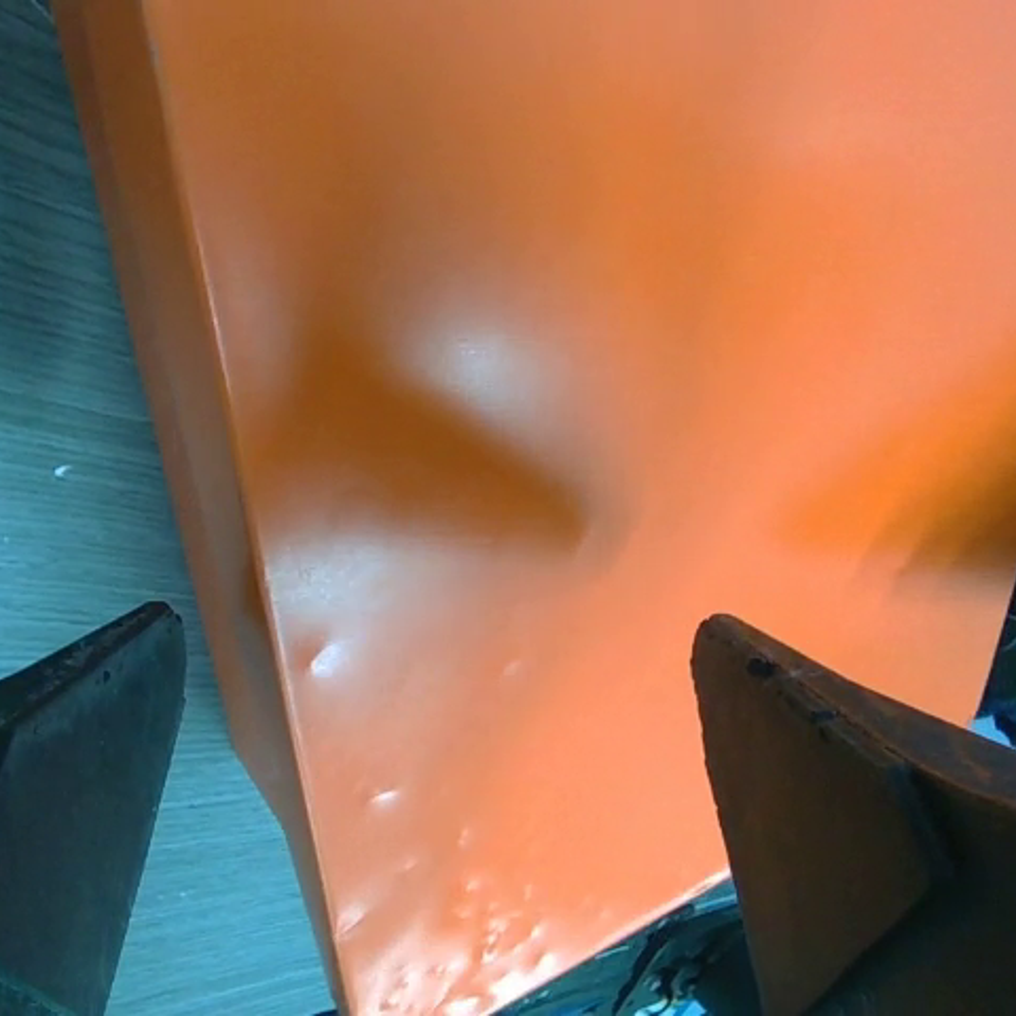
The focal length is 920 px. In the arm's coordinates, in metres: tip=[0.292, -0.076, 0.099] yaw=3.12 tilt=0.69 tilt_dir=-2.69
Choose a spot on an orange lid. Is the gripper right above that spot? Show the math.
Orange lid: pixel (657, 318)
Going straight down, the gripper lands at: (427, 615)
Error right in the picture ≈ 0.043 m
Error up in the picture ≈ 0.043 m
Picture right, in the arm's axes = (cos(yaw), sin(yaw)) = (cos(3.12), sin(3.12)) = (-1.000, 0.022)
Picture up, in the arm's axes = (-sin(yaw), cos(yaw)) = (-0.022, -1.000)
Move = error right × picture right + error up × picture up = 0.043 × (-1.000, 0.022) + 0.043 × (-0.022, -1.000) = (-0.044, -0.042) m
Goal = tip + move = (0.292, -0.076) + (-0.044, -0.042) = (0.248, -0.118) m
Distance to move = √((-0.044)² + (-0.042)²) = 0.061 m
Lined up (within 0.02 m)? 0.061 ≥ 0.02, so no
